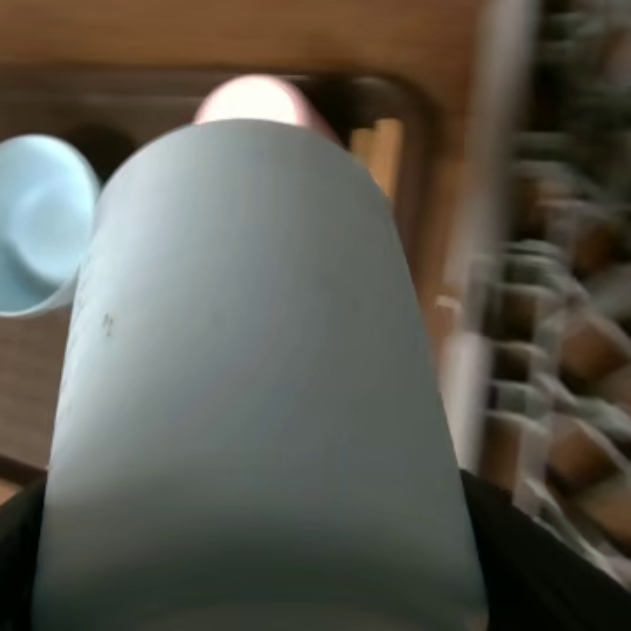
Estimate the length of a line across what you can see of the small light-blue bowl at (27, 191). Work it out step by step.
Actual span ≈ 12.2 cm
Edges: (1, 316), (37, 135)
Span in the image = √((37 − 1)² + (316 − 135)²) = 185 px
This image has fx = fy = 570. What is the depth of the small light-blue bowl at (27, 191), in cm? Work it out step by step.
Distance from the camera = focal length × actual span / span in the image = 570 × 12.2 / 185 = 37.6 cm
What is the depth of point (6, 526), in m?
0.073
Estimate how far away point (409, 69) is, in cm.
34.3
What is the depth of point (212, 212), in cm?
8.8
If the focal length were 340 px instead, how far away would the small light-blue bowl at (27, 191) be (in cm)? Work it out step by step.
Distance from the camera = focal length × actual span / span in the image = 340 × 12.2 / 185 = 22.4 cm
